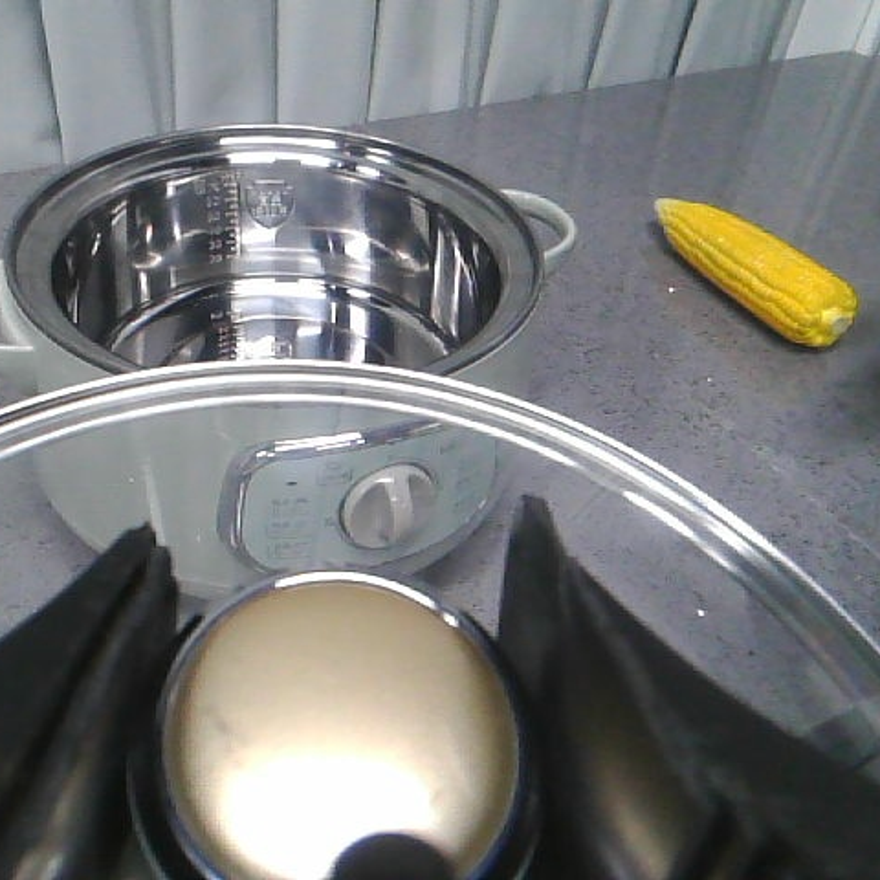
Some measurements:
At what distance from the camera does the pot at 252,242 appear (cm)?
It's roughly 50.6 cm from the lens.

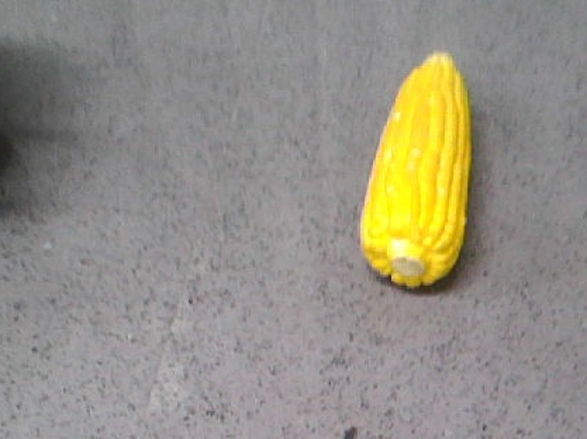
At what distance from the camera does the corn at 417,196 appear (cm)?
It's roughly 32.8 cm from the lens.

